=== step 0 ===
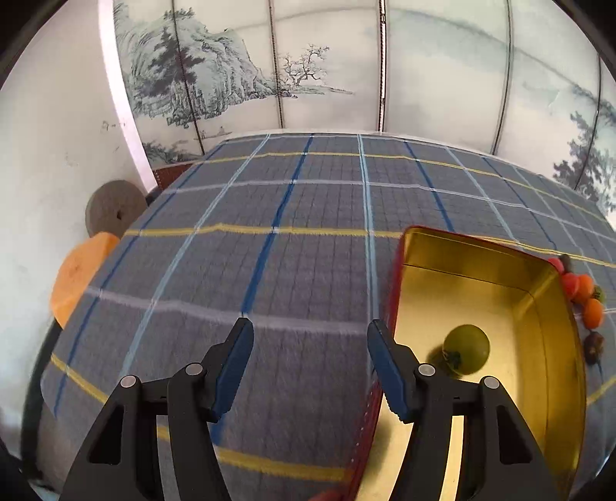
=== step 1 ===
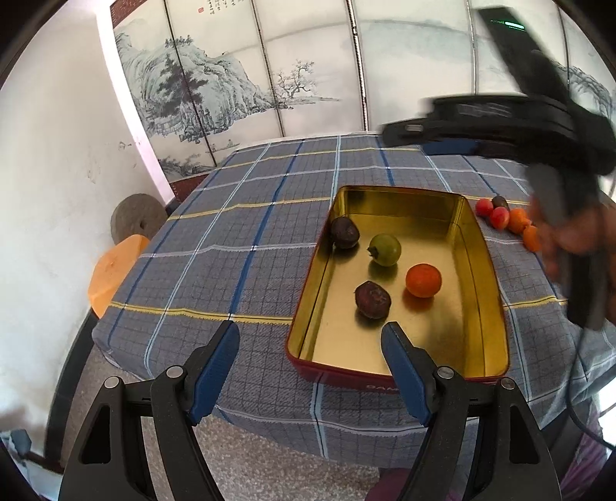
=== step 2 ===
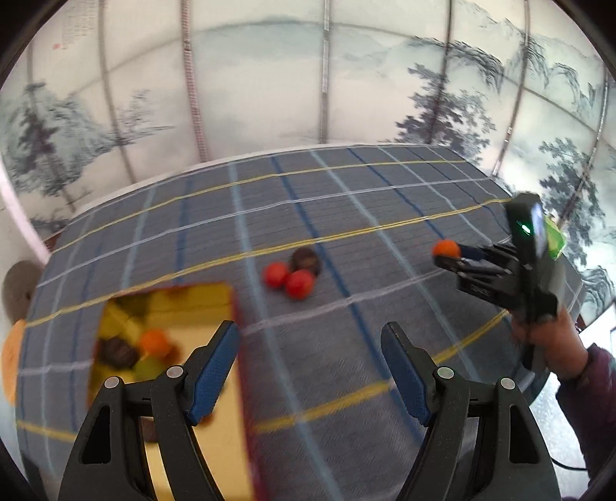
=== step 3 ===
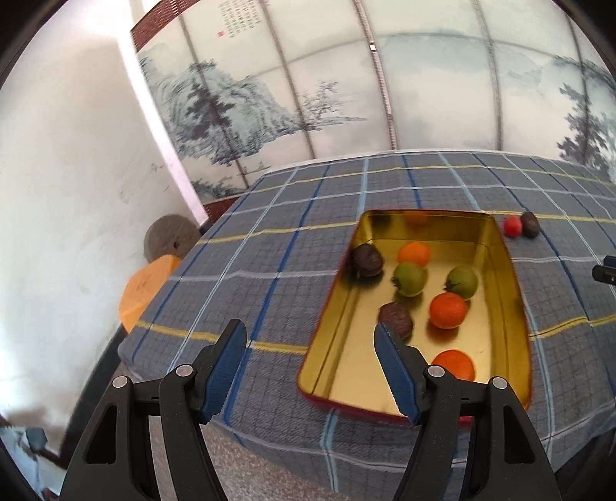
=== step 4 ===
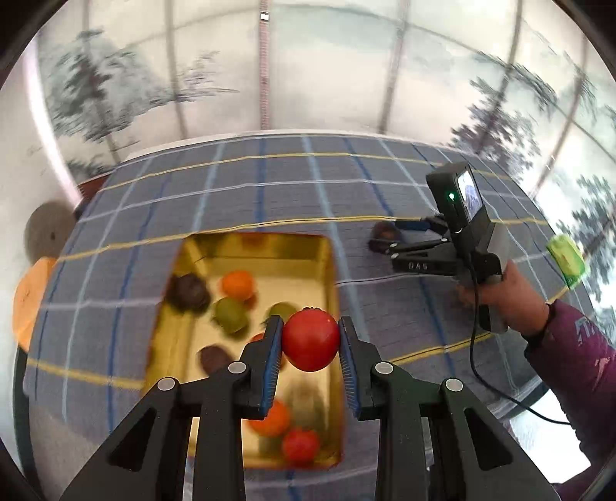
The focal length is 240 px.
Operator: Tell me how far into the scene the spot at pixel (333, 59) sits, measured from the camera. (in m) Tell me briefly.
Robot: Looks like 0.63 metres.
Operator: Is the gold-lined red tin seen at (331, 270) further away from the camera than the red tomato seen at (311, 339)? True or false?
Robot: True
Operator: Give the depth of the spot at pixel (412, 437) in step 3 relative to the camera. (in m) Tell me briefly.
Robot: Approximately 0.13 metres.
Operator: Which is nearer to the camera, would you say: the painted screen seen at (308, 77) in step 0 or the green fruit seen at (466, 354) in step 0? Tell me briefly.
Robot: Looks like the green fruit.
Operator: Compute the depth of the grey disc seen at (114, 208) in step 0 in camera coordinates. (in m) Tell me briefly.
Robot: I'd estimate 1.03 metres.
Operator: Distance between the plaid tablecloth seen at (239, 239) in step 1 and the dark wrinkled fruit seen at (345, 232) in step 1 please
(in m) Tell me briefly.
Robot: I'd say 0.16 metres.
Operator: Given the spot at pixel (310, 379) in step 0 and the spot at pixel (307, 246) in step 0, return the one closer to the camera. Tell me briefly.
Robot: I'd say the spot at pixel (310, 379) in step 0.
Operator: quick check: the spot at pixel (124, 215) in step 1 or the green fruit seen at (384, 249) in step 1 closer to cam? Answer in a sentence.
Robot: The green fruit seen at (384, 249) in step 1 is nearer the lens.
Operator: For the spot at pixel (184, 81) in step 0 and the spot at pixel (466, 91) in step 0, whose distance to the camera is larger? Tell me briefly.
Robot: The spot at pixel (184, 81) in step 0, by depth.
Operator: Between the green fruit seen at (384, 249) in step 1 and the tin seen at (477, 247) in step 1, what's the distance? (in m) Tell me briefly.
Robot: About 0.11 metres, straight-line.
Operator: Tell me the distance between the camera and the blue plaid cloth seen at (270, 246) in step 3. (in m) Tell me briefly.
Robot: That's 0.39 metres.
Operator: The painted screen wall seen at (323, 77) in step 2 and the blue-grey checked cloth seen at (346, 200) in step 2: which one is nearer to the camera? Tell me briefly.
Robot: The blue-grey checked cloth sits closer.
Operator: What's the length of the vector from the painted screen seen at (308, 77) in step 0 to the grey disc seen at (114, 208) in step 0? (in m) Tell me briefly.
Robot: Estimated: 1.27 metres.
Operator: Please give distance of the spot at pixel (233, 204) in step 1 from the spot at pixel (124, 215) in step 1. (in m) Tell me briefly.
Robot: About 1.30 metres.
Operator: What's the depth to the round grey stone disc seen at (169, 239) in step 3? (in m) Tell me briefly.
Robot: 1.42 metres.
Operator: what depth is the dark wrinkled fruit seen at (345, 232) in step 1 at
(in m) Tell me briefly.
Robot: 0.27 metres.
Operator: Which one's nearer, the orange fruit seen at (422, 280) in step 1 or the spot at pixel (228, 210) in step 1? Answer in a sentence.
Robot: That would be the orange fruit seen at (422, 280) in step 1.
